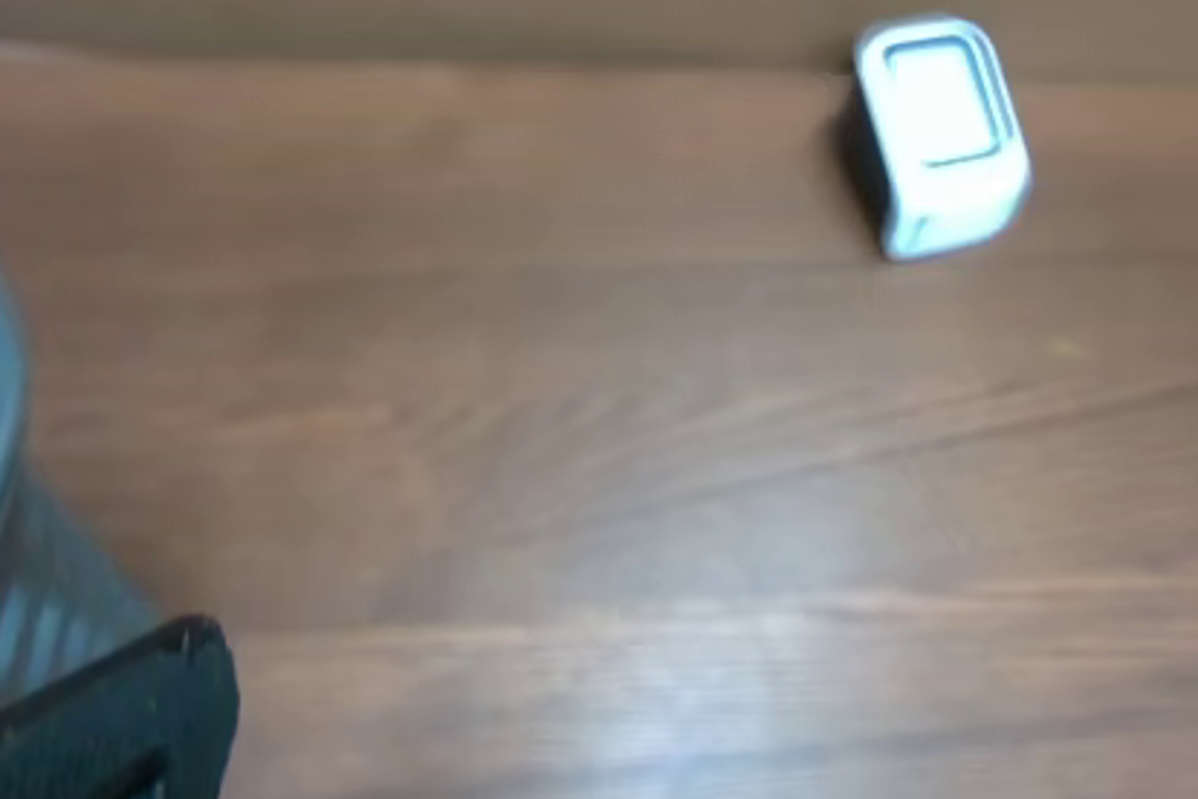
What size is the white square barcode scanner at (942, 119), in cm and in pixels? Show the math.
Real size ≈ 14.8 cm
Edges: (926, 16), (962, 247)
Size in pixels = √((962 - 926)² + (247 - 16)²) = 234 px
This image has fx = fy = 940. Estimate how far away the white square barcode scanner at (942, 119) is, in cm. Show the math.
Distance from the camera = focal length · real size / size in pixels = 940 · 14.8 / 234 = 59.5 cm
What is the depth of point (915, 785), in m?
0.46
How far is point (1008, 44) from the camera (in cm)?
69.1
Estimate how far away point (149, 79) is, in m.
0.60
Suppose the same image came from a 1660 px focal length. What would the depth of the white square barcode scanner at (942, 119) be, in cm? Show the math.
Distance from the camera = focal length · real size / size in pixels = 1660 · 14.8 / 234 = 105.0 cm
